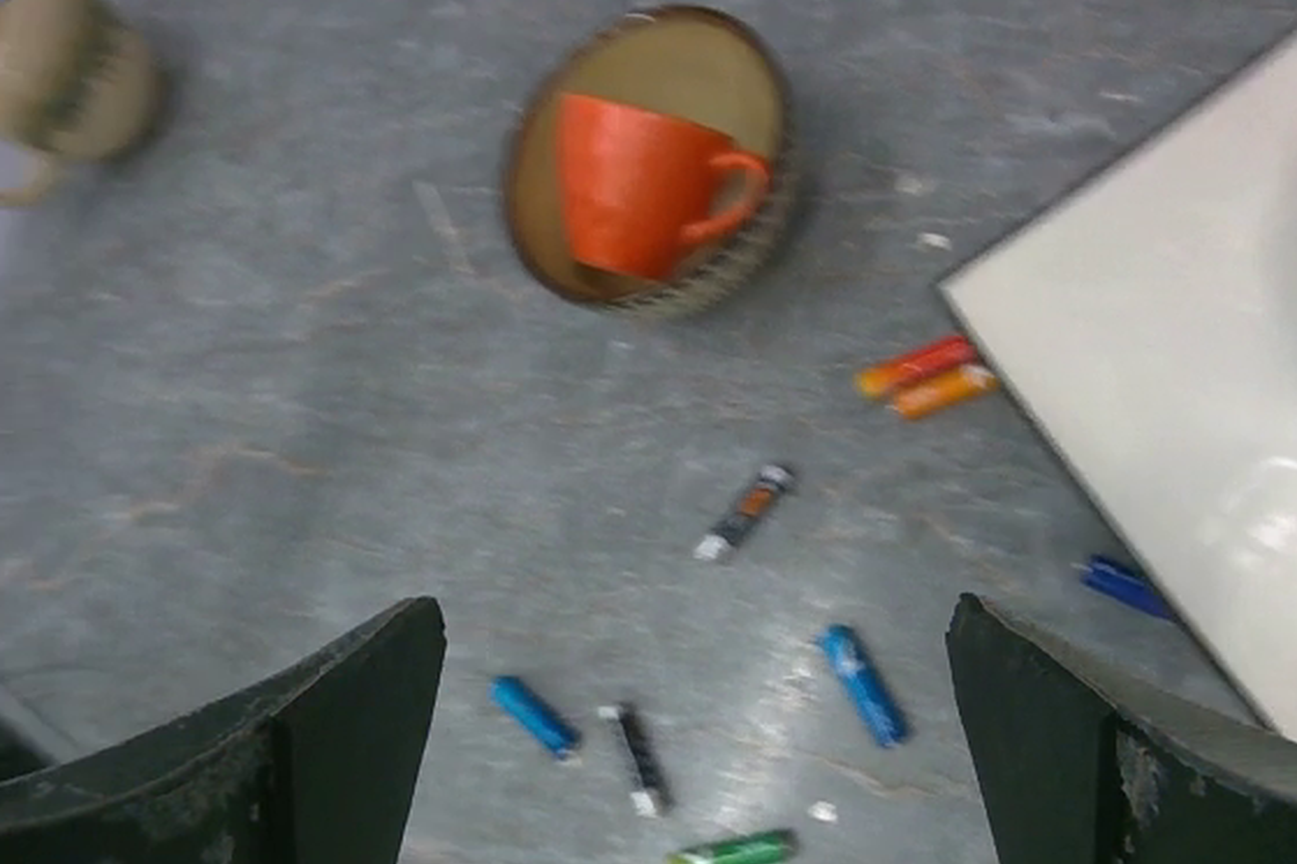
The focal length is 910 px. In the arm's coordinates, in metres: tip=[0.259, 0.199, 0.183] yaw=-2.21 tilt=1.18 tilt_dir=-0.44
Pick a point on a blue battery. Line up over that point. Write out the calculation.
Blue battery: pixel (860, 677)
Where the gripper would land: (915, 674)
Gap right in the image ~ -0.017 m
Gap up in the image ~ -0.001 m
Image right, in the arm's axes = (cos(yaw), sin(yaw)) = (cos(-2.21), sin(-2.21)) = (-0.597, -0.803)
Image up, in the arm's axes = (-sin(yaw), cos(yaw)) = (0.803, -0.597)
Move = gap right * image right + gap up * image up = -0.017 * (-0.597, -0.803) + (-0.001) * (0.803, -0.597) = (0.009, 0.014) m
Target = tip + move = (0.259, 0.199) + (0.009, 0.014) = (0.268, 0.213) m
Length of the move = sqrt(0.009**2 + 0.014**2) = 0.017 m
Already lined up (within 0.02 m)? 0.017 < 0.02, so yes
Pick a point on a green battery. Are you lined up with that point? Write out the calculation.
Green battery: pixel (767, 848)
Where the gripper would land: (915, 674)
Gap right in the image ~ -0.052 m
Gap up in the image ~ -0.056 m
Image right, in the arm's axes = (cos(yaw), sin(yaw)) = (cos(-2.21), sin(-2.21)) = (-0.597, -0.803)
Image up, in the arm's axes = (-sin(yaw), cos(yaw)) = (0.803, -0.597)
Move = gap right * image right + gap up * image up = -0.052 * (-0.597, -0.803) + (-0.056) * (0.803, -0.597) = (-0.014, 0.075) m
Target = tip + move = (0.259, 0.199) + (-0.014, 0.075) = (0.245, 0.274) m
Length of the move = sqrt((-0.014)**2 + 0.075**2) = 0.076 m
Lined up (within 0.02 m)? 0.076 >= 0.02, so no
